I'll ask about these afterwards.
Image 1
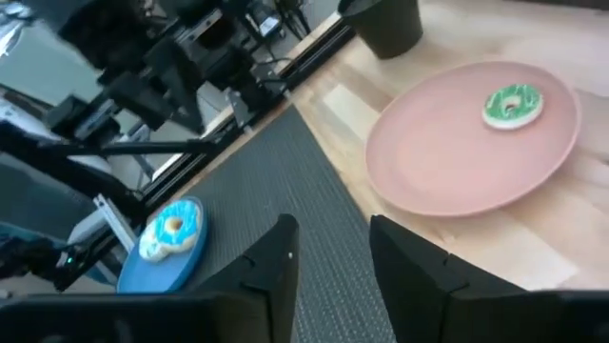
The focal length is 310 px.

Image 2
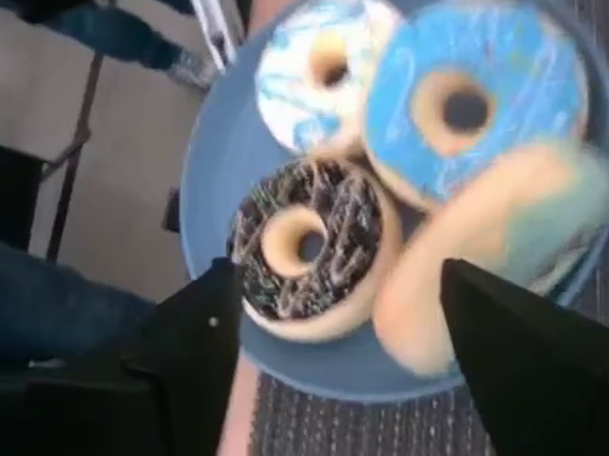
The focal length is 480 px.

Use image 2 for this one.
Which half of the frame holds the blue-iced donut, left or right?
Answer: Right
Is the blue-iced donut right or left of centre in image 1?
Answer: Left
